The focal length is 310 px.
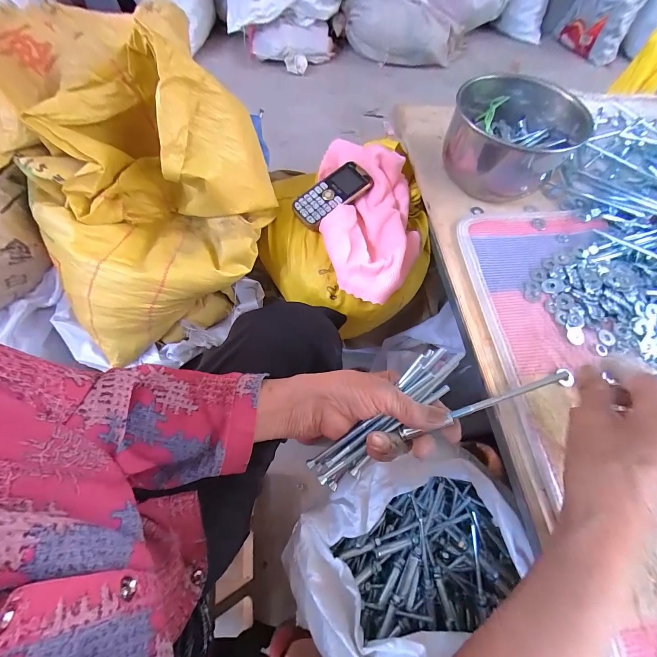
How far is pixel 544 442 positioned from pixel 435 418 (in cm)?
12.3

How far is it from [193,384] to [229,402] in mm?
50

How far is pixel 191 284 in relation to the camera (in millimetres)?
419

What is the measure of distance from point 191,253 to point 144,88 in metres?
0.205

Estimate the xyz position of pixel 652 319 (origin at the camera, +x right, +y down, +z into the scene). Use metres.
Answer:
(0.368, -0.011, 0.348)

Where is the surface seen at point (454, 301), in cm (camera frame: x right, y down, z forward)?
(18.9, -4.1, 46.0)

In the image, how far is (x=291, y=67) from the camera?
4.543 feet

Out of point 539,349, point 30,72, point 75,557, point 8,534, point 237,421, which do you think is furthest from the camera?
point 30,72

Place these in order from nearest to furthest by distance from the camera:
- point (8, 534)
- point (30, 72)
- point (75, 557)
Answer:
point (8, 534), point (75, 557), point (30, 72)

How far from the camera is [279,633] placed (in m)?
0.563

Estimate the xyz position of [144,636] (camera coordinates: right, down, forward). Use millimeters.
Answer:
(-125, 209, 207)

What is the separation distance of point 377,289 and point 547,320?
20.4 centimetres

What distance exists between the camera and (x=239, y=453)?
301mm

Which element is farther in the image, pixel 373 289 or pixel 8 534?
pixel 373 289

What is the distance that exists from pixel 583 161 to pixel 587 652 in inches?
24.28

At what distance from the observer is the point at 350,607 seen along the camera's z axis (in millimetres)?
357

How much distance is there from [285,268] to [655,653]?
0.536 m

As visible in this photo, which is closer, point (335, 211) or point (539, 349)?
point (539, 349)

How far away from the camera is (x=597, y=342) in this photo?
34.1 cm

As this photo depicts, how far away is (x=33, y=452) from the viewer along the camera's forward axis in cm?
22.3

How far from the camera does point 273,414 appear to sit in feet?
0.965

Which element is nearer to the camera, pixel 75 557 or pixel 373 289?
pixel 75 557

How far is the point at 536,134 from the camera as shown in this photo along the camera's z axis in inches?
17.20
